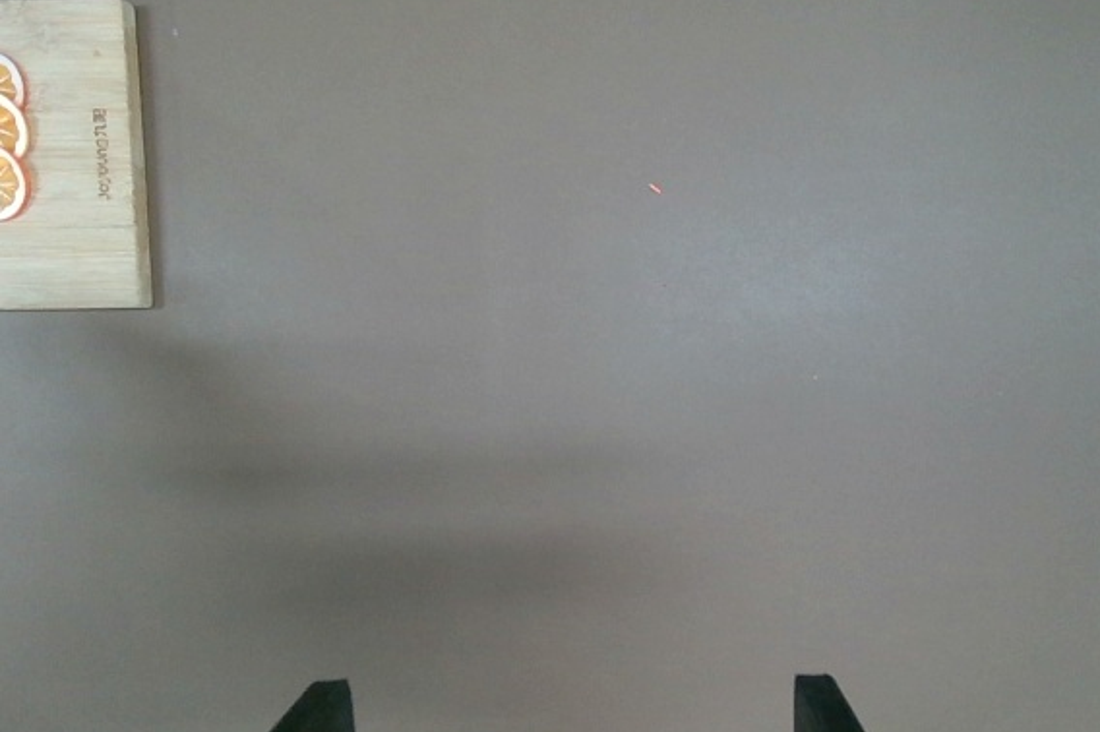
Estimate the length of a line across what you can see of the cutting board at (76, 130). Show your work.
Real span ≈ 23.3 cm
Opposite edges: (76, 0), (76, 306)
Span in the image = 306 − 0 = 306 px
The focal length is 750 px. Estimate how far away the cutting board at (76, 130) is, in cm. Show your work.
Distance from the camera = focal length × real span ÷ span in the image = 750 × 23.3 ÷ 306 = 57.1 cm
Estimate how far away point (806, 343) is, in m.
0.590
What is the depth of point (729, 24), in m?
0.570
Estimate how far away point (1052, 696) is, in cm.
60.8
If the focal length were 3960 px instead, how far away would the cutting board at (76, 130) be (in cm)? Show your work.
Distance from the camera = focal length × real span ÷ span in the image = 3960 × 23.3 ÷ 306 = 301.5 cm
